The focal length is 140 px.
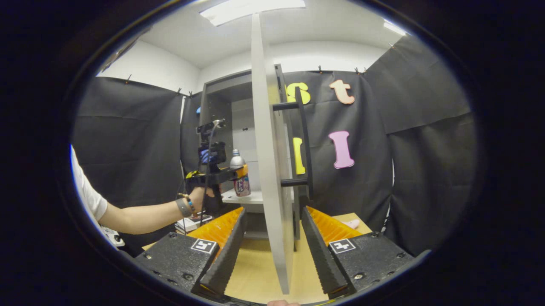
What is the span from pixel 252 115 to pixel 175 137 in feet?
2.400

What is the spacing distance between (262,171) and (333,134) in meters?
0.893

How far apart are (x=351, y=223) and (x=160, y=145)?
4.659 ft

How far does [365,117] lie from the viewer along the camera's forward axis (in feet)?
2.711

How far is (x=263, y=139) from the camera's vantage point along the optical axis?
0.112 metres

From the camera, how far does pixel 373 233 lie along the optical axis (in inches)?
2.52

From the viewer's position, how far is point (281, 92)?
458mm

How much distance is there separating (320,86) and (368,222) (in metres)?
1.328

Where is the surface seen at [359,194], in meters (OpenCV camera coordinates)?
(0.623, 0.317, 0.827)

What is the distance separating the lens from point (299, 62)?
1079 mm

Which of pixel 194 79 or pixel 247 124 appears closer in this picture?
pixel 247 124

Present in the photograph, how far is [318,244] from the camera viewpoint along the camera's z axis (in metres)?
0.078

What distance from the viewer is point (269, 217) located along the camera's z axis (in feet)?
0.390

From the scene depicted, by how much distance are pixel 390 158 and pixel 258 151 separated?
43.03 inches

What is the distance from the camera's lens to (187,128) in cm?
96.3

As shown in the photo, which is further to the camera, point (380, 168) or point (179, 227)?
point (380, 168)

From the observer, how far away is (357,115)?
83.4cm

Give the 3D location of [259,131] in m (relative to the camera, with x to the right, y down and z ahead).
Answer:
(-0.012, -0.023, 0.112)

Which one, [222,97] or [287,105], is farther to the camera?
[222,97]

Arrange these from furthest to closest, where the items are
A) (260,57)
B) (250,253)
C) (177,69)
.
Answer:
(177,69)
(250,253)
(260,57)

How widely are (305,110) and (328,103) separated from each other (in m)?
0.191

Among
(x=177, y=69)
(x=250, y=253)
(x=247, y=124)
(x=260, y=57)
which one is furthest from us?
(x=177, y=69)

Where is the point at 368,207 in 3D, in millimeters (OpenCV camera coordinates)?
(730, 447, 804)
